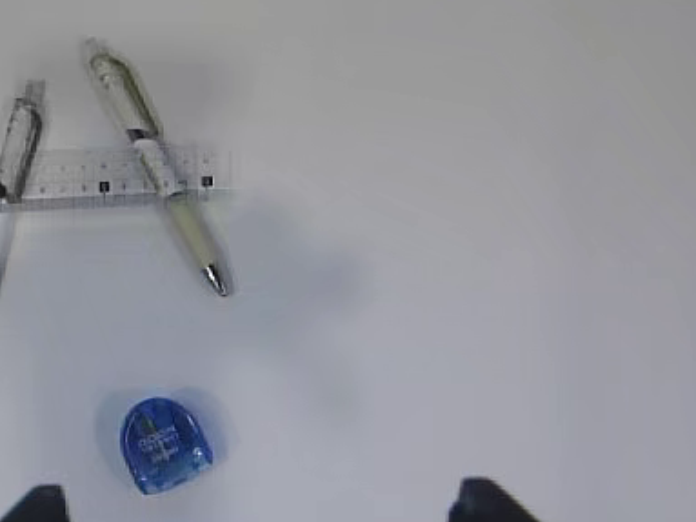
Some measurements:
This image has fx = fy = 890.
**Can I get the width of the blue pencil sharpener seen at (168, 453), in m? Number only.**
0.036

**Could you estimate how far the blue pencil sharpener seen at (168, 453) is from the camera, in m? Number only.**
0.398

